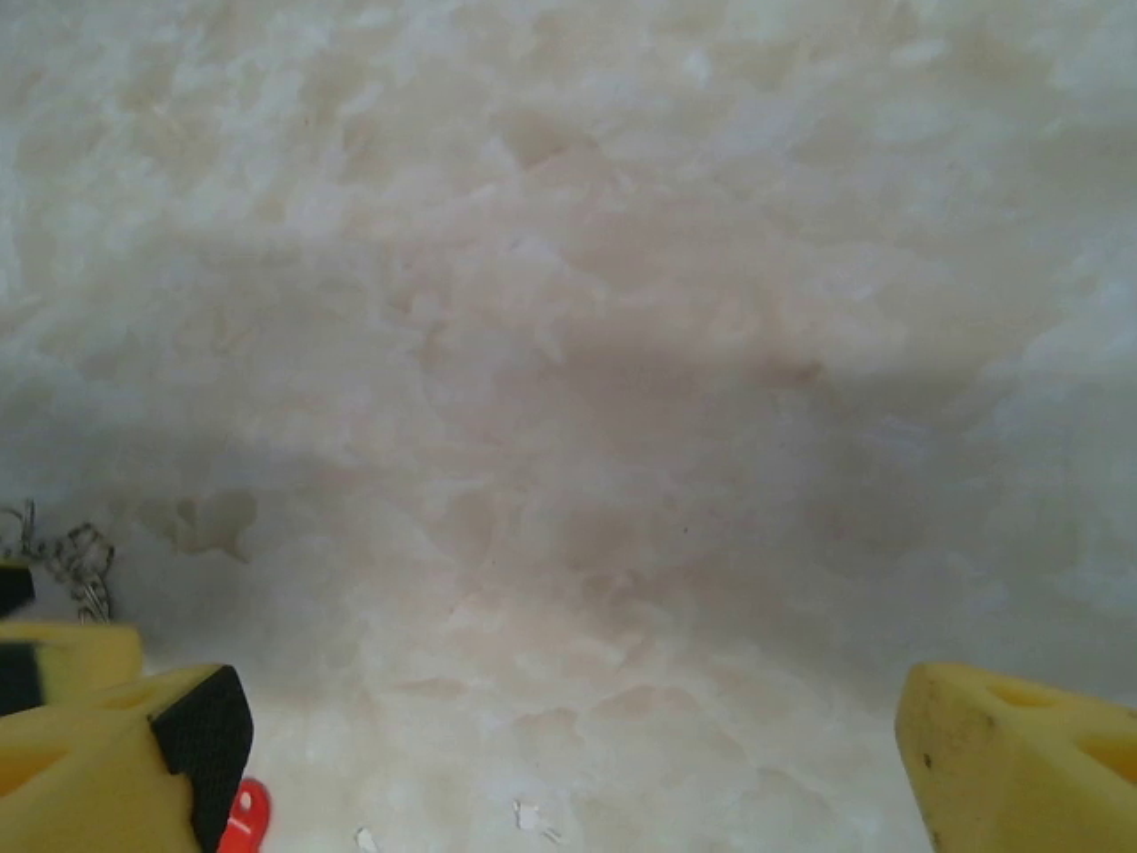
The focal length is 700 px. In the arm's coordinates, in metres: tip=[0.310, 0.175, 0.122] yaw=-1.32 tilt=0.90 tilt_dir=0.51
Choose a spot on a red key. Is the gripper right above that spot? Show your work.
Red key: pixel (251, 809)
Where the gripper would land: (698, 715)
Offset right in the image: about -0.142 m
Offset up in the image: about -0.026 m
Image right, in the arm's axes = (cos(yaw), sin(yaw)) = (cos(-1.32), sin(-1.32)) = (0.248, -0.969)
Image up, in the arm's axes = (-sin(yaw), cos(yaw)) = (0.969, 0.248)
Move = offset right * image right + offset up * image up = -0.142 * (0.248, -0.969) + (-0.026) * (0.969, 0.248) = (-0.060, 0.131) m
Goal = tip + move = (0.310, 0.175) + (-0.060, 0.131) = (0.250, 0.306) m
Length of the move = sqrt((-0.060)^2 + 0.131^2) = 0.144 m
Lined up (within 0.02 m)? 0.144 >= 0.02, so no
